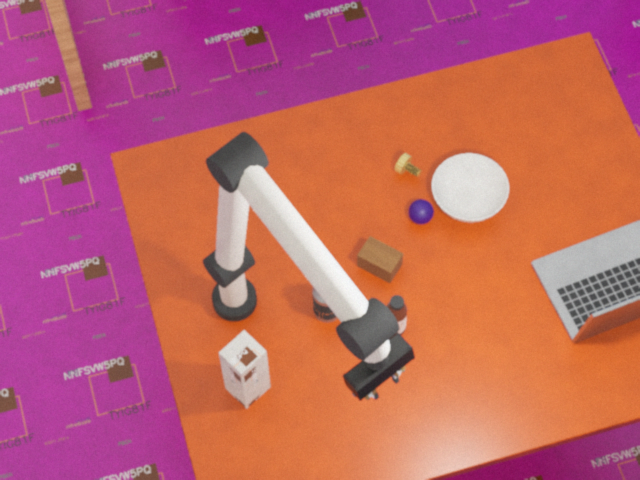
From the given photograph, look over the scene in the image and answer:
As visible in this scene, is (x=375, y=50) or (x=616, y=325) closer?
(x=616, y=325)

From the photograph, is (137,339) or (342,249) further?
(137,339)

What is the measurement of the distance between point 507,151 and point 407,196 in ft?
0.854

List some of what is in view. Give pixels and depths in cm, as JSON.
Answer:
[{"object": "bolt", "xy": [407, 165], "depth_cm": 317.1}, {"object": "ball", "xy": [421, 211], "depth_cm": 309.1}]

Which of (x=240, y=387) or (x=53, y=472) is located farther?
(x=53, y=472)

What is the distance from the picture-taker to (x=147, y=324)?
12.465ft

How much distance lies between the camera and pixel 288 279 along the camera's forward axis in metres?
3.078

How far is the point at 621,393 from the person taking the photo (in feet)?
9.671

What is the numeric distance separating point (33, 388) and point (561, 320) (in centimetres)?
147.4

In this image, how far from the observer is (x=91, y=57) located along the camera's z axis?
13.791 ft

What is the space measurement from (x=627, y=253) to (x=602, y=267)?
6.7 cm

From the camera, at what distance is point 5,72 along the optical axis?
418.2cm

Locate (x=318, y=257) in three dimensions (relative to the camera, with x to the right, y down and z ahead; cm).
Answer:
(-0.3, 3.0, 237.0)

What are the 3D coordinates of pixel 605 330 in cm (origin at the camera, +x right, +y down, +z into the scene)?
(61.0, 19.3, 299.9)

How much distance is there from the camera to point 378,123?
3261 mm

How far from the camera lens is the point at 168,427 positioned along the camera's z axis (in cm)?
366.3

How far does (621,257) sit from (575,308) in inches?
6.50

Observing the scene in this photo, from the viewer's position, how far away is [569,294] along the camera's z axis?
304.0 cm
